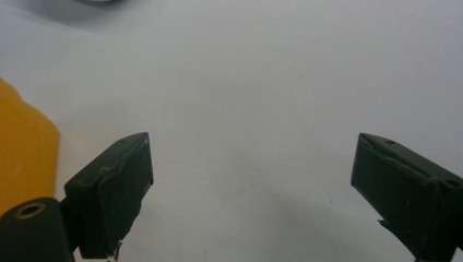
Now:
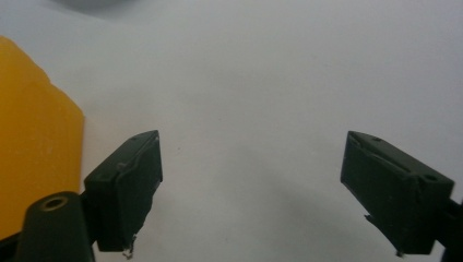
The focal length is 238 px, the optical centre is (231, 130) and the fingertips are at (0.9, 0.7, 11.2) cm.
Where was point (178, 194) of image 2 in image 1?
[165, 203]
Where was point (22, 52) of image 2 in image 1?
out of view
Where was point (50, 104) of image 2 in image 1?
[21, 121]
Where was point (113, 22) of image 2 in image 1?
[96, 34]
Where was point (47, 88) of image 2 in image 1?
[18, 106]
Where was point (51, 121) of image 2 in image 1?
[22, 139]
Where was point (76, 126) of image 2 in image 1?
[50, 142]
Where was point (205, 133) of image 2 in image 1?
[193, 141]
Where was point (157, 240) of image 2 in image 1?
[143, 250]
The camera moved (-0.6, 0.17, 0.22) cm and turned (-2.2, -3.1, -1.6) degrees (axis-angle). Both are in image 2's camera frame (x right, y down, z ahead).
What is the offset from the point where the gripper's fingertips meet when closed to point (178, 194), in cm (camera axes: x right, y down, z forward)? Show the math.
Match in image 1: (165, 203)
Lens distortion: small
Corrected for the turn = (165, 203) rotated by (2.2, 3.1, 1.6) degrees = (177, 191)
Disparity in y = 191 - 194 = -3 px, too small to triangulate
Depth by eye: about 13.8 cm
Right of the camera = (x - centre x) * depth / focal length = (178 - 231) * 13.8 / 238 = -3.1 cm
Down from the camera = (y - centre y) * depth / focal length = (194 - 130) * 13.8 / 238 = 3.7 cm
Offset = (right, down, depth) - fingertips = (-3.1, 3.7, 13.8) - (0.9, 0.7, 11.2) = (-4.0, 3.0, 2.6) cm
Between the fingers? no
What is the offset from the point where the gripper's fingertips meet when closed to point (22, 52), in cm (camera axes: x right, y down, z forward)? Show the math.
Match in image 1: out of view, so can't triangulate
Depth by eye: about 11.9 cm
Right of the camera = (x - centre x) * depth / focal length = (22 - 231) * 11.9 / 238 = -10.4 cm
Down from the camera = (y - centre y) * depth / focal length = (52 - 130) * 11.9 / 238 = -3.9 cm
Offset = (right, down, depth) - fingertips = (-10.4, -3.9, 11.9) - (0.9, 0.7, 11.2) = (-11.3, -4.6, 0.7) cm
Between the fingers? no
